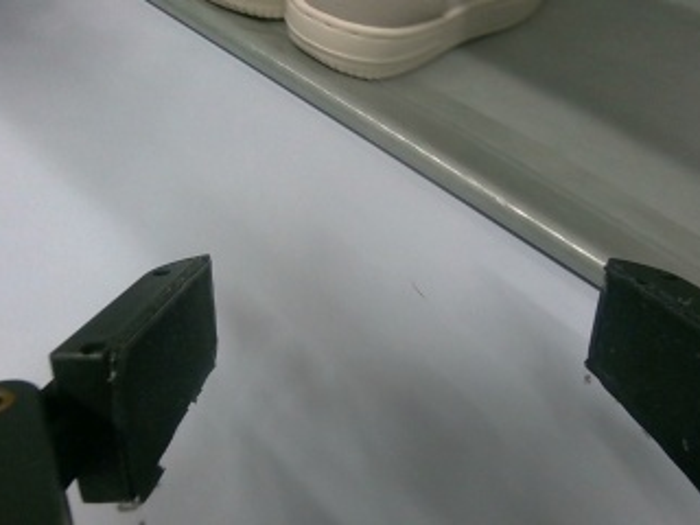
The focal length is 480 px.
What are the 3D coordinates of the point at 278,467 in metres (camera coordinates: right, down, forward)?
(-0.016, 0.047, 0.110)

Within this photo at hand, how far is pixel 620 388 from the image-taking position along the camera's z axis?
0.285 ft

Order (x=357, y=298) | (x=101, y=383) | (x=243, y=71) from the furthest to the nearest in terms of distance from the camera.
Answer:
1. (x=243, y=71)
2. (x=357, y=298)
3. (x=101, y=383)

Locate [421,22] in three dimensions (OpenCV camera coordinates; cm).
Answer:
(2.8, -9.5, 18.8)

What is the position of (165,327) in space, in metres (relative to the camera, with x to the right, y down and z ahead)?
(-0.029, 0.010, 0.075)

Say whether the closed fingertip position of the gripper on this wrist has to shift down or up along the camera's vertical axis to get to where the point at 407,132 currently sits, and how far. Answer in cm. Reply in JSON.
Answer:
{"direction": "up", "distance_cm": 5.4}

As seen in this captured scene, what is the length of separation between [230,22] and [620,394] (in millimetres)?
199

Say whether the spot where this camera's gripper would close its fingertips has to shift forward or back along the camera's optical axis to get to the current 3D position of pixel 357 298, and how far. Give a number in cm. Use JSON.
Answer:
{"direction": "forward", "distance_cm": 2.5}

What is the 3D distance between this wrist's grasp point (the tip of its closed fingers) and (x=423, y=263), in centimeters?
3.7

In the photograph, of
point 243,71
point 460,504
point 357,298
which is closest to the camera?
point 460,504

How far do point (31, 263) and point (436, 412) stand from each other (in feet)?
0.388

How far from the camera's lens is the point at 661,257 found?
15.5cm

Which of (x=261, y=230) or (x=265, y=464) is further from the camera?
(x=261, y=230)

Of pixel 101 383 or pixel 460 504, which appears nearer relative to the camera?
pixel 101 383

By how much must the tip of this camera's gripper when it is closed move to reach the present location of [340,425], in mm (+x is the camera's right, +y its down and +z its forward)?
(-13, 33, 4)

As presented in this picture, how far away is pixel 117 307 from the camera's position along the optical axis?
0.243ft

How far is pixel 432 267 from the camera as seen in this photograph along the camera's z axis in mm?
146

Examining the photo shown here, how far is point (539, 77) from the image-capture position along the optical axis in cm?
20.9

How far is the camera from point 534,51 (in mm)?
222

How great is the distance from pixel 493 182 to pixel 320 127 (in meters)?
0.066

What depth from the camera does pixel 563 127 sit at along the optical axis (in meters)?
0.190

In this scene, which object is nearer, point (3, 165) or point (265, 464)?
point (265, 464)

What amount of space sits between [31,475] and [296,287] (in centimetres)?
9.1

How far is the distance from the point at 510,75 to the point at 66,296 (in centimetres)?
19.0

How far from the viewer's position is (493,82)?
203 mm

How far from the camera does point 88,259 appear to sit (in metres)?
0.136

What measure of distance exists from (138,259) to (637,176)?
17.7 cm
